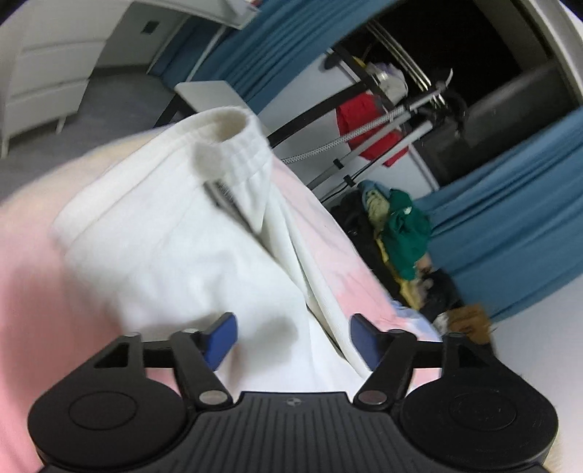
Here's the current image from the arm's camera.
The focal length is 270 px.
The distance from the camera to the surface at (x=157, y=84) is 141.9 centimetres.
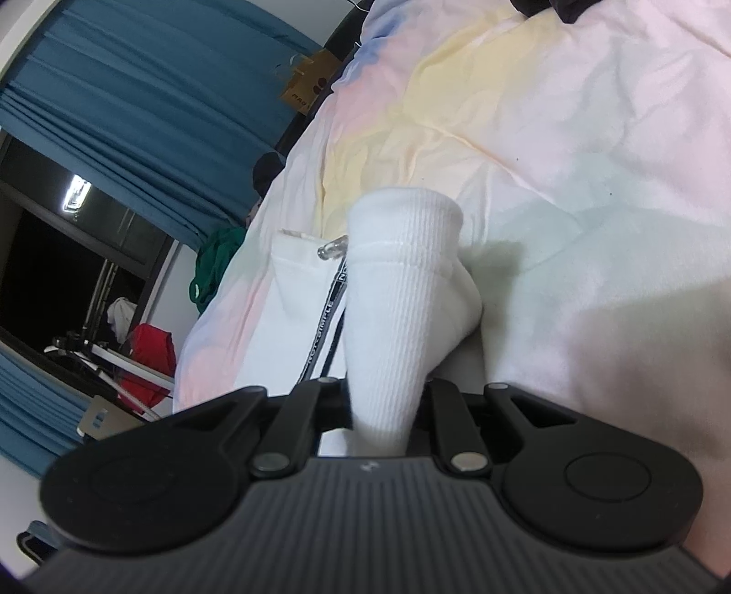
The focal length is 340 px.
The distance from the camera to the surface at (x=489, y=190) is 17.7 centimetres.
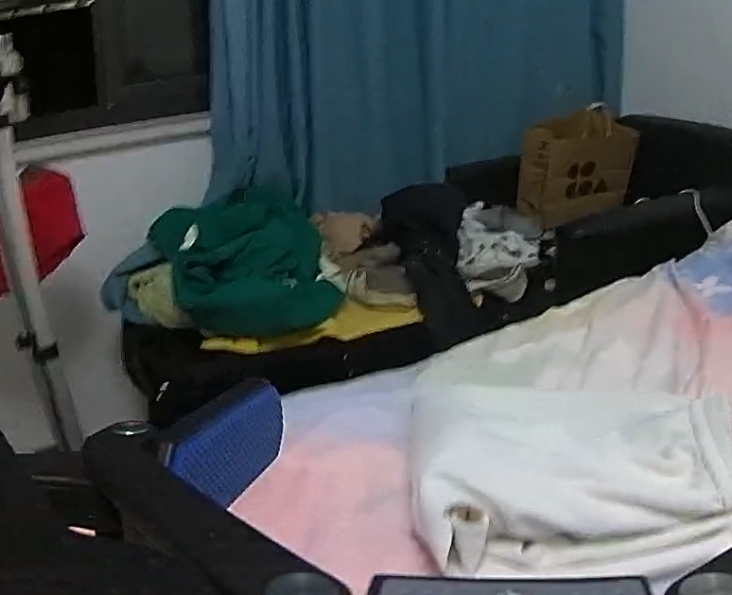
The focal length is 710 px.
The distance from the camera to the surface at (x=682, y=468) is 59.7 centimetres.
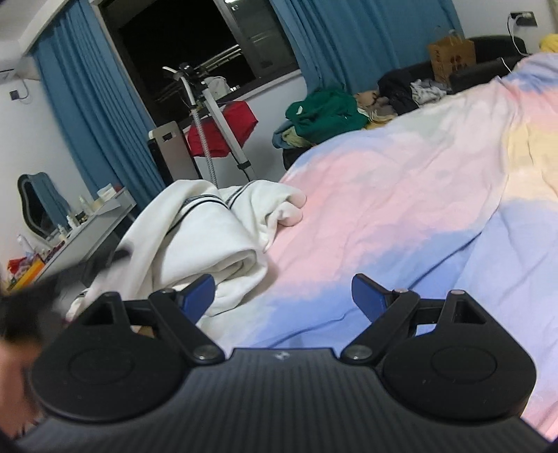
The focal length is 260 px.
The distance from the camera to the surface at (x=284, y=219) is 46.0 centimetres.
